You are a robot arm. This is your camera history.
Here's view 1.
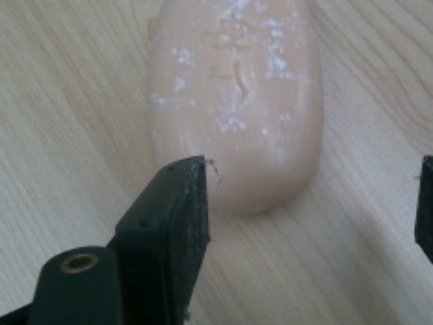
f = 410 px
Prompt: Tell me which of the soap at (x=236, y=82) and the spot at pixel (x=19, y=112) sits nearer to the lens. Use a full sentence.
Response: In this photo, of the soap at (x=236, y=82) and the spot at pixel (x=19, y=112), the one closer to the camera is the soap at (x=236, y=82).

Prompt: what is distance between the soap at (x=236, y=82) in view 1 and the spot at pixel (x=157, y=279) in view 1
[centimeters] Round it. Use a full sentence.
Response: The spot at pixel (x=157, y=279) in view 1 lies at a distance from the soap at (x=236, y=82) in view 1 of about 7 centimeters.

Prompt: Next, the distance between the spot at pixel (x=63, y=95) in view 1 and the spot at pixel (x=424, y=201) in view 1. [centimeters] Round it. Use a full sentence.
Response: distance from the spot at pixel (x=63, y=95) in view 1 to the spot at pixel (x=424, y=201) in view 1 is roughly 14 centimeters

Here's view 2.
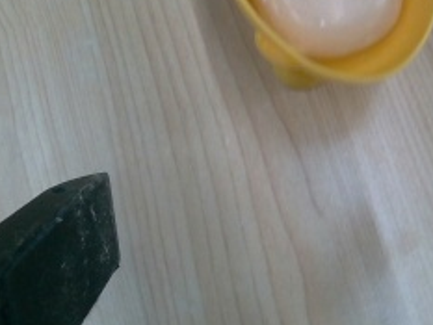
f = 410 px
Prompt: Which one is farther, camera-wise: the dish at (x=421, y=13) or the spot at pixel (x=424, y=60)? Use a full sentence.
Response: Between the dish at (x=421, y=13) and the spot at pixel (x=424, y=60), the more distant from the lens is the spot at pixel (x=424, y=60).

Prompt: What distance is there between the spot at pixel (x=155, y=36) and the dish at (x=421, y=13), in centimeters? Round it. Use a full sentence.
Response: Going straight from the spot at pixel (x=155, y=36) to the dish at (x=421, y=13) covers 12 centimeters.

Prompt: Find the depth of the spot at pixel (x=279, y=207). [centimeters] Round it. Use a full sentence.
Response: By my estimate, the spot at pixel (x=279, y=207) is 17 centimeters from the camera.

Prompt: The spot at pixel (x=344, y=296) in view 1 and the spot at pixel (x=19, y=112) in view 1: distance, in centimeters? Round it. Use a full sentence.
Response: The straight-line distance between the spot at pixel (x=344, y=296) in view 1 and the spot at pixel (x=19, y=112) in view 1 is 14 centimeters.

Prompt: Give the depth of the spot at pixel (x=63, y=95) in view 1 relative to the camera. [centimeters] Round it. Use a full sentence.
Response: The distance between the lens and the spot at pixel (x=63, y=95) in view 1 is 17 centimeters.

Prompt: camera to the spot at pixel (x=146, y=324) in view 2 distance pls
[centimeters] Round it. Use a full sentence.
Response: The scene depth at the spot at pixel (x=146, y=324) in view 2 is 17 centimeters.

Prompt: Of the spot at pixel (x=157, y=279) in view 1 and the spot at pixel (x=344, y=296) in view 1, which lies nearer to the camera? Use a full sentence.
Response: The nearer to the camera, of the spot at pixel (x=157, y=279) in view 1 and the spot at pixel (x=344, y=296) in view 1, is the spot at pixel (x=157, y=279) in view 1.

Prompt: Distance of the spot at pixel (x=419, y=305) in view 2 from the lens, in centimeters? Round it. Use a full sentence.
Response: The distance from the camera to the spot at pixel (x=419, y=305) in view 2 is 16 centimeters.

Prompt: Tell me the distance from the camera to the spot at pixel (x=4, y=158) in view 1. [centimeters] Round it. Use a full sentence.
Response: The spot at pixel (x=4, y=158) in view 1 has a depth from the camera of 17 centimeters.

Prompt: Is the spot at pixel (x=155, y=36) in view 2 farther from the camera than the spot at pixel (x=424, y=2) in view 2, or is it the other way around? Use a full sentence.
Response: From the camera's viewpoint, the farther of the spot at pixel (x=155, y=36) in view 2 and the spot at pixel (x=424, y=2) in view 2 is the spot at pixel (x=155, y=36) in view 2.

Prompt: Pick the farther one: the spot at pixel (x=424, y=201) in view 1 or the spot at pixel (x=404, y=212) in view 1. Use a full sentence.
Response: Checking the spot at pixel (x=424, y=201) in view 1 against the spot at pixel (x=404, y=212) in view 1, the farther from the camera turns out to be the spot at pixel (x=404, y=212) in view 1.

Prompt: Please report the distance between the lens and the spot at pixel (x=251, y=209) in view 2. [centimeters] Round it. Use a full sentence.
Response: The depth of the spot at pixel (x=251, y=209) in view 2 is 17 centimeters.

